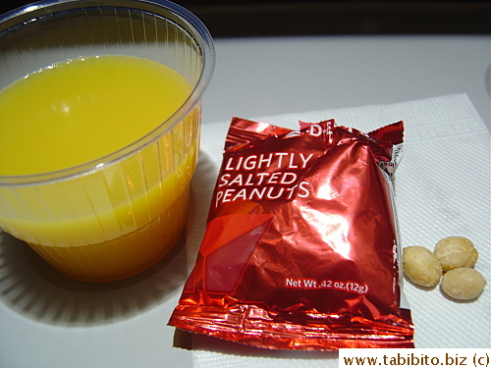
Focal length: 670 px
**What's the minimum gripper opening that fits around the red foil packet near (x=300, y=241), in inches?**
~2.7 in.

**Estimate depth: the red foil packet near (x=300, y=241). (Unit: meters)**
~0.199 m.

